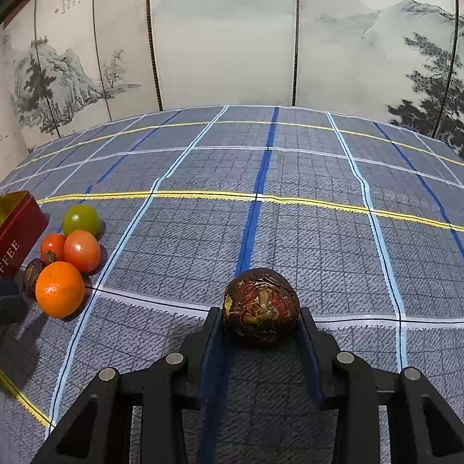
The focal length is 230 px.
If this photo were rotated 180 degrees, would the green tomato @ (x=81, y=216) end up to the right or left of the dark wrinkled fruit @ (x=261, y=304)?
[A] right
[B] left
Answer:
[A] right
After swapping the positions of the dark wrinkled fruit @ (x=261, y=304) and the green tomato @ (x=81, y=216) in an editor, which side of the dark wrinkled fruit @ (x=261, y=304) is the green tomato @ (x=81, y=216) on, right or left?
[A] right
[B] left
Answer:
[A] right
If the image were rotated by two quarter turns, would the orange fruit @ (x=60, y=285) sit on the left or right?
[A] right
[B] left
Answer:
[A] right
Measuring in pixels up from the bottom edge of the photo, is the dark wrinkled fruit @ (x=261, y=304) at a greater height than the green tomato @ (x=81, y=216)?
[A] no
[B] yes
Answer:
[A] no
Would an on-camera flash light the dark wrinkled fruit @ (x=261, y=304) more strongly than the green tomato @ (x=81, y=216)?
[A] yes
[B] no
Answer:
[A] yes
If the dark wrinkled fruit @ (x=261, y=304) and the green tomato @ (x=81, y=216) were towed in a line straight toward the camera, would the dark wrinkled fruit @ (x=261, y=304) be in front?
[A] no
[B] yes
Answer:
[B] yes
